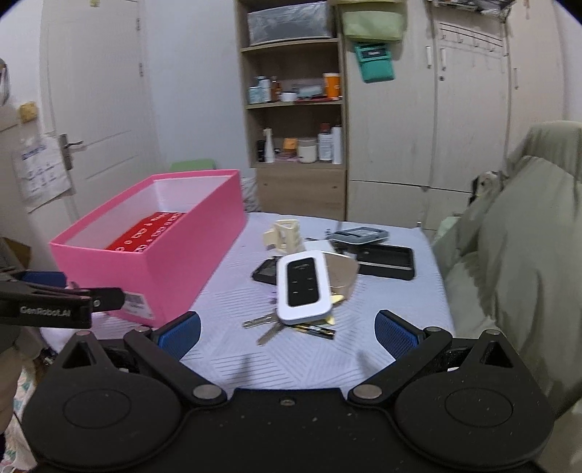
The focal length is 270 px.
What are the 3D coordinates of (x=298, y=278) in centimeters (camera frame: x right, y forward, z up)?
(1.4, 32.4, -3.0)

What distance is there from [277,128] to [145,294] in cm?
141.3

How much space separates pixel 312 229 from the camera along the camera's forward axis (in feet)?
1.615

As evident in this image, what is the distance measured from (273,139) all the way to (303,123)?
195 mm

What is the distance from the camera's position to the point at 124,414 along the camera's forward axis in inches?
1.67

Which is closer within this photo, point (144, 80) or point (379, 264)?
point (379, 264)

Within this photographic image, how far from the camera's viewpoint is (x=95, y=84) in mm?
1054

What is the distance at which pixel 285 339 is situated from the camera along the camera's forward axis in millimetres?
292

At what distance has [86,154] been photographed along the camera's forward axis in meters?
1.157

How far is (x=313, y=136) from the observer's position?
140.5cm

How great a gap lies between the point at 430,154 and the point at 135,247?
117.0cm

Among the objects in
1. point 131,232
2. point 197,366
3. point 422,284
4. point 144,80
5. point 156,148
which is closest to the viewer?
point 197,366

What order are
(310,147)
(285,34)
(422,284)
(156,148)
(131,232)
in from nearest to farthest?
(422,284), (131,232), (285,34), (310,147), (156,148)

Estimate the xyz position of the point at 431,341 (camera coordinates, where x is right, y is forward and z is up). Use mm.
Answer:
(47, 76, -29)

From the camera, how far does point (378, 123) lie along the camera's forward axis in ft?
3.381

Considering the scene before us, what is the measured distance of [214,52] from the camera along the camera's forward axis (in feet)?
4.299

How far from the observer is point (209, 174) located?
1.624 ft

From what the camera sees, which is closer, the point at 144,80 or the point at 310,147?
the point at 310,147

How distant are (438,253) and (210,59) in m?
1.684

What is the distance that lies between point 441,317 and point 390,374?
0.295 m

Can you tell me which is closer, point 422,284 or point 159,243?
point 159,243

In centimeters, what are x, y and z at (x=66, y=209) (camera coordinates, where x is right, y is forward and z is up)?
(-119.5, 108.7, 23.9)

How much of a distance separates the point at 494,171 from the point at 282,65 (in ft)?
4.011
